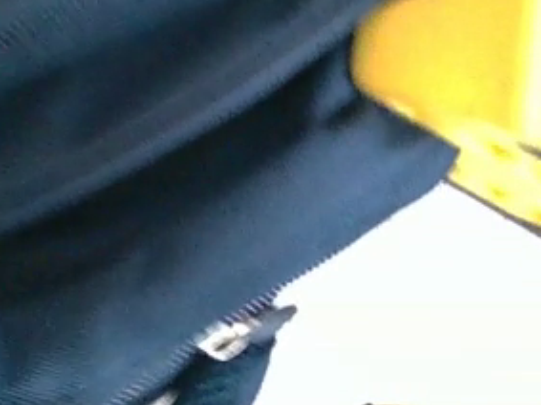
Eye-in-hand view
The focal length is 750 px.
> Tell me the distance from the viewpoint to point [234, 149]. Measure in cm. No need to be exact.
15 centimeters
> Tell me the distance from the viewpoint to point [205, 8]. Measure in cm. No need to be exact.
15 centimeters
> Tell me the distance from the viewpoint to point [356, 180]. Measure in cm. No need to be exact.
15 centimeters
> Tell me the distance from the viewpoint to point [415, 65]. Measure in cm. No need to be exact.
14 centimeters
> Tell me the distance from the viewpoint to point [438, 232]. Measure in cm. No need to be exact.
36 centimeters
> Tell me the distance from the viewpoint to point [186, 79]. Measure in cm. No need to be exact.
15 centimeters
